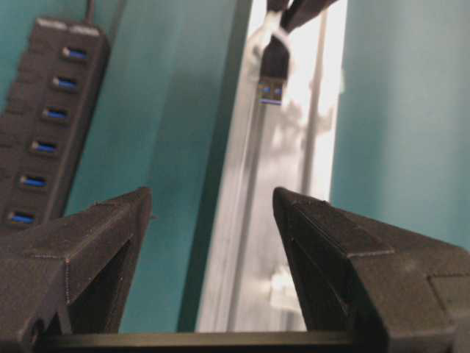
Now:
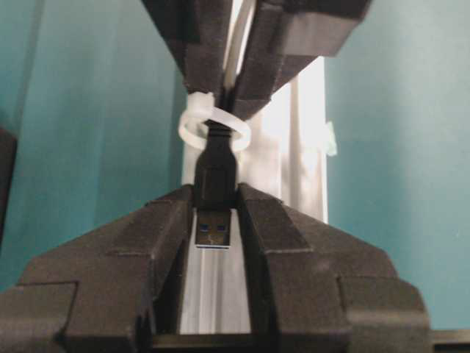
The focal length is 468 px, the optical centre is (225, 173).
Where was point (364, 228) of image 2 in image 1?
[358, 144]
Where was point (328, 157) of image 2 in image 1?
[340, 95]
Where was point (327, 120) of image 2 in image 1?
[342, 67]
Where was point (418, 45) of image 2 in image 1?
[414, 26]
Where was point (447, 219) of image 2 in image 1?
[417, 147]
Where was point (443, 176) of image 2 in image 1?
[418, 118]
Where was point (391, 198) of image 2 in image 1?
[380, 127]
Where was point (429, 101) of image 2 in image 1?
[416, 66]
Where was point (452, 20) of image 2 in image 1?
[440, 13]
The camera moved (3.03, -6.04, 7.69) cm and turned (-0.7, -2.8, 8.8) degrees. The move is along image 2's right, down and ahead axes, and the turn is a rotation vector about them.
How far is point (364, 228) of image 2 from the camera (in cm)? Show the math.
In image 1: (358, 144)
Lens distortion: small
Corrected for the turn = (358, 144) rotated by (0.7, 2.8, -8.8) degrees = (377, 116)
Parallax in y = 116 - 228 = -112 px
Pixels from centre = 116 - 173 = -57 px
Depth = (focal length * move down - pixels from centre * move ahead) / parallax = (468 * (-6.04) - (-57) * 7.69) / (-112) = (-2826.72 - (-438.33)) / (-112) = -2388.39 / (-112) = 21.3 cm
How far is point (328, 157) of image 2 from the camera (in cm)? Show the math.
In image 1: (340, 95)
Lens distortion: small
Corrected for the turn = (340, 95) rotated by (0.7, 2.8, -8.8) degrees = (351, 69)
Parallax in y = 69 - 157 = -88 px
Pixels from centre = 69 - 173 = -104 px
Depth = (focal length * move down - pixels from centre * move ahead) / parallax = (468 * (-6.04) - (-104) * 7.69) / (-88) = (-2826.72 - (-799.76)) / (-88) = -2026.96 / (-88) = 23.0 cm
